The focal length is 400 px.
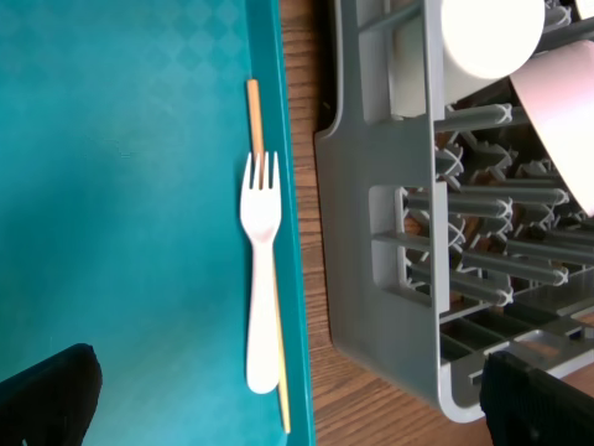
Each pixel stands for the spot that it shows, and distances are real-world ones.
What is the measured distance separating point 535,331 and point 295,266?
0.613 ft

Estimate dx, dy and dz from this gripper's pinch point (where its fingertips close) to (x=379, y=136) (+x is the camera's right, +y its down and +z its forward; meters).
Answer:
(0.047, -0.081, 0.124)

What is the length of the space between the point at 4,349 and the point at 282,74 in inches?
8.47

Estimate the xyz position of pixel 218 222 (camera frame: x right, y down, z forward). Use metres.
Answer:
(-0.049, 0.000, 0.250)

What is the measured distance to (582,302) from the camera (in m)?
0.328

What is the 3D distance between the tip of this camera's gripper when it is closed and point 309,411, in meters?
0.204

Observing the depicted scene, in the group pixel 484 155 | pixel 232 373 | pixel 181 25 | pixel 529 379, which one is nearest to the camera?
pixel 529 379

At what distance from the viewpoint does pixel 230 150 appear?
24.8 centimetres

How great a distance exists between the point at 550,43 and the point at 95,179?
0.970 ft

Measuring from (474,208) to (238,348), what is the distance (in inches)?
6.78

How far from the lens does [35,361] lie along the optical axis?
21.4cm

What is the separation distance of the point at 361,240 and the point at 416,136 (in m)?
0.076

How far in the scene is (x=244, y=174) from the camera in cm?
24.7

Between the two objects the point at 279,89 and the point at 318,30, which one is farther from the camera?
the point at 318,30

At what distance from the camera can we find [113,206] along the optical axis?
223 mm

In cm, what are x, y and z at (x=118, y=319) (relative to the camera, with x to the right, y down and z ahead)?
(-10.3, 5.5, 23.0)

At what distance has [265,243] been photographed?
251 millimetres

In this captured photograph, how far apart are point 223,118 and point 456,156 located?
0.172m

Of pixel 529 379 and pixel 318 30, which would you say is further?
pixel 318 30

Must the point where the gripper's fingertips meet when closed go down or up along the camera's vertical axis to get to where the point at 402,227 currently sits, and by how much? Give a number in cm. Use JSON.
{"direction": "up", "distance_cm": 3.2}

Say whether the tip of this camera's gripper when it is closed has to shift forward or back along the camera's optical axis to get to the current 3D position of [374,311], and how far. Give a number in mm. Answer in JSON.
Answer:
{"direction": "forward", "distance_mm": 151}

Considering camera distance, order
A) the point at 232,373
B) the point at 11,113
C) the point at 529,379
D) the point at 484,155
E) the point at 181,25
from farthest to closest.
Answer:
the point at 484,155 → the point at 232,373 → the point at 181,25 → the point at 11,113 → the point at 529,379

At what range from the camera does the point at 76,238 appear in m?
0.217

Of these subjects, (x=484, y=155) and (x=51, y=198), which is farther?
(x=484, y=155)

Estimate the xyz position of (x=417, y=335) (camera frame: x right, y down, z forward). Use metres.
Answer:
(0.065, 0.060, 0.217)

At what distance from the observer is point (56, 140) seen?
0.208 m

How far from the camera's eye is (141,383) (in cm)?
24.0
